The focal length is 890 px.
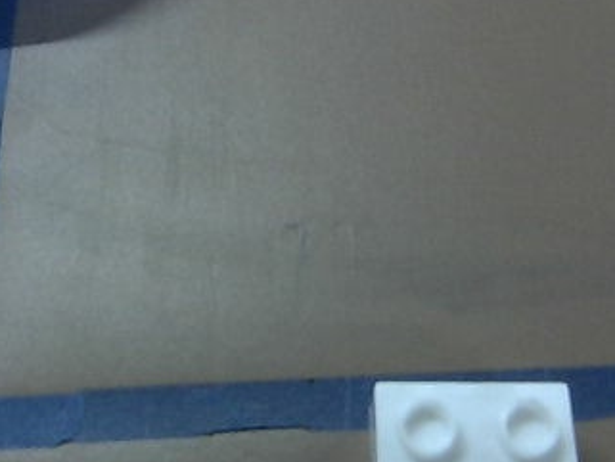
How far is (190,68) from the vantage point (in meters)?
0.20

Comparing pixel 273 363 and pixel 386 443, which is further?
pixel 273 363

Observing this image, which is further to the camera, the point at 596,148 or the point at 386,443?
the point at 596,148

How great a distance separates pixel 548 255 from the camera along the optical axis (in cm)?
17.9

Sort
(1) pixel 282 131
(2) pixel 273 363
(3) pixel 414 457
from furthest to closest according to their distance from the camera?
(1) pixel 282 131
(2) pixel 273 363
(3) pixel 414 457

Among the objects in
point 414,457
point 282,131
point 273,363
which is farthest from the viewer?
point 282,131

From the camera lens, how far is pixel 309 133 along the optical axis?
192 millimetres

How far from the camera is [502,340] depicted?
6.82 inches

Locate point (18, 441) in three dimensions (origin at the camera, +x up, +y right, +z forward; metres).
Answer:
(-0.040, -0.055, 0.168)

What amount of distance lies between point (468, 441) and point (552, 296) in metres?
0.04

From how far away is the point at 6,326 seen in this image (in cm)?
17.7

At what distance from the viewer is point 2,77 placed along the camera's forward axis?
200 millimetres

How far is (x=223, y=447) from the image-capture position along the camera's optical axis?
0.17m

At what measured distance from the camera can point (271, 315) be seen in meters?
0.18

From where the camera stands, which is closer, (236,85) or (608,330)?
(608,330)

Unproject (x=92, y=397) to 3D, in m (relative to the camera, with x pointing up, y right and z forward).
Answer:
(-0.032, -0.041, 0.171)

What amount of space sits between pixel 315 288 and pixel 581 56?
8.0cm

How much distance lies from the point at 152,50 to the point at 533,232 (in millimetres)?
93

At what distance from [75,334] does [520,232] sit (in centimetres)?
9.1

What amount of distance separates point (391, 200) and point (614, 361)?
53 millimetres

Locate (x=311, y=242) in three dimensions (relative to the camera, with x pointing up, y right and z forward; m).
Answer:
(-0.002, 0.001, 0.182)

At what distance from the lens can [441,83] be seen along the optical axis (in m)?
0.20

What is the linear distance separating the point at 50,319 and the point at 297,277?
50 millimetres
